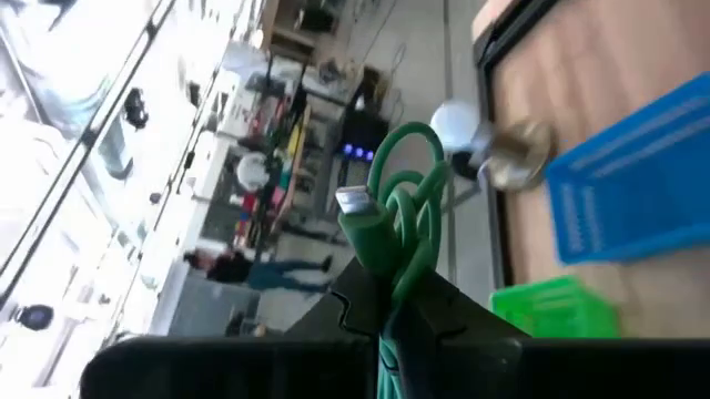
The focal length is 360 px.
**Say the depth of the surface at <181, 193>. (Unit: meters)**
3.76 m

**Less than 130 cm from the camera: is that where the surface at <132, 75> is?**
No

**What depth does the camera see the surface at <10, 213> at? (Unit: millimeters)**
2622 mm

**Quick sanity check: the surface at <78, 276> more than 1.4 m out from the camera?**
Yes

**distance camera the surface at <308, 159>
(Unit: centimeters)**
363 cm

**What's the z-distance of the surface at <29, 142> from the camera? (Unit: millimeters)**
2629 mm

